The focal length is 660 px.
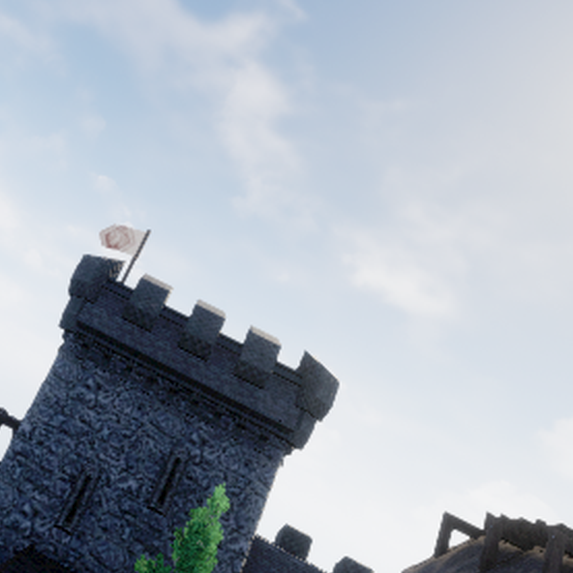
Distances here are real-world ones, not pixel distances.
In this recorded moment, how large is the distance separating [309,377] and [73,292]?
10.4m

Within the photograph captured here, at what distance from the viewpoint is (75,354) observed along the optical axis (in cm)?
2749

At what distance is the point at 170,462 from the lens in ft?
90.0

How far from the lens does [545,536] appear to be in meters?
22.2

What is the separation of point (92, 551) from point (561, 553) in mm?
15836

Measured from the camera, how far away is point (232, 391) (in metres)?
28.2

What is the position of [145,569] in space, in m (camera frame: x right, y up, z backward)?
(-4.10, -7.52, -19.72)

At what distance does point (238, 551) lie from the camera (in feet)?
90.3

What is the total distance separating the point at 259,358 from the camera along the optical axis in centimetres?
2828

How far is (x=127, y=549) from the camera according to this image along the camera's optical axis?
26539 millimetres

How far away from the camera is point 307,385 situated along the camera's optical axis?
28.8 metres

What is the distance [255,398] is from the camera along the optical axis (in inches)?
1119

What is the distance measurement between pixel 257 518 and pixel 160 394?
228 inches

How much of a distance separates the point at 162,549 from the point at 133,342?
7.48 meters

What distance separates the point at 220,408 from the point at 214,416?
0.44 meters

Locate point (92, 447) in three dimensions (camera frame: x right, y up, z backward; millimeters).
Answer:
(-7861, -6190, -26921)

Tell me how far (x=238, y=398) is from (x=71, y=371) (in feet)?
22.6

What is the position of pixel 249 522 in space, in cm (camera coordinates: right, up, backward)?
(-181, -866, -2782)

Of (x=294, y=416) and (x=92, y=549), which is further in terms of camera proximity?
(x=294, y=416)
